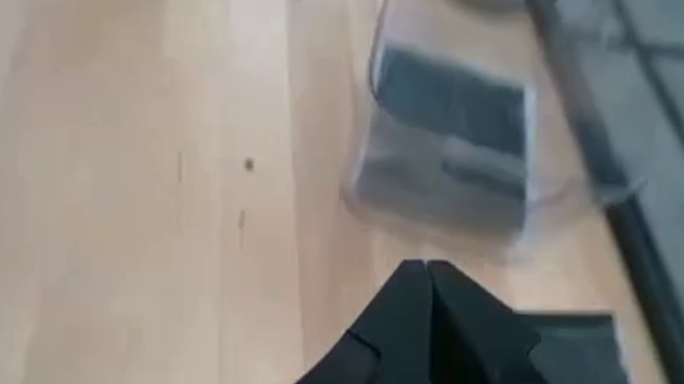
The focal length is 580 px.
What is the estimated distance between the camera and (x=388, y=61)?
1.561 feet

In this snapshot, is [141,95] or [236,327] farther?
[141,95]

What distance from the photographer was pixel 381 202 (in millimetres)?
394

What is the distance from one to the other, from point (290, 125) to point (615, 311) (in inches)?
10.33

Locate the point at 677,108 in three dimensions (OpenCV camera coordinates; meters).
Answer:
(1.217, -0.304, 2.025)

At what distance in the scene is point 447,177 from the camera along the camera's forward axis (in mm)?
421

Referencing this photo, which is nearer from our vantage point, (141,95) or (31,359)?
(31,359)

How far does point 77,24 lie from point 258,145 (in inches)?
6.21

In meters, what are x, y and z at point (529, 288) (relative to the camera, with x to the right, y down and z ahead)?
(0.128, 0.066, 0.384)

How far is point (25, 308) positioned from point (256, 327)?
0.118m

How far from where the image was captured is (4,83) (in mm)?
374

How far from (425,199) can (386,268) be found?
0.218ft

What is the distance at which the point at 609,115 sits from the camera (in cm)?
49.2

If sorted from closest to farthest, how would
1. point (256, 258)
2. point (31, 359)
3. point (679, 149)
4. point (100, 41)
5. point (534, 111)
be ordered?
point (31, 359), point (256, 258), point (100, 41), point (534, 111), point (679, 149)

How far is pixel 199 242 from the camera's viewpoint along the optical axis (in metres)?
0.345

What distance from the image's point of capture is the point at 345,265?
1.181 ft

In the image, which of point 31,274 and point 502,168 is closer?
point 31,274

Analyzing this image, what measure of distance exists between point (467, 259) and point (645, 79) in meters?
2.033

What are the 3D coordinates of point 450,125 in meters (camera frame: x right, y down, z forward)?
(0.086, -0.052, 0.451)

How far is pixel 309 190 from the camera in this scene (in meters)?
0.386

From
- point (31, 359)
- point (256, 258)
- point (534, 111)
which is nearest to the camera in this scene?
point (31, 359)

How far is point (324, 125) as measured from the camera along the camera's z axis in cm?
41.9

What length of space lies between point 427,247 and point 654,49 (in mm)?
2247
